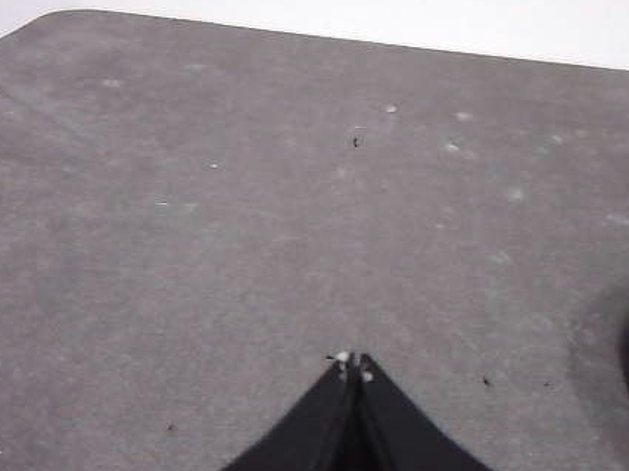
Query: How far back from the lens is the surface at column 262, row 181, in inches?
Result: 17.6 inches
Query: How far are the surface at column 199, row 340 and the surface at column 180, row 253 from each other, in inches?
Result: 2.9 inches
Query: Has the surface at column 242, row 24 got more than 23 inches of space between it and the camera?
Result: yep
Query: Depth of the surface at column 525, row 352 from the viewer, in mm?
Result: 320 millimetres
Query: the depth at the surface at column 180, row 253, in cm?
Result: 37.0 centimetres
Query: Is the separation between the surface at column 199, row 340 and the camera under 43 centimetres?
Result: yep
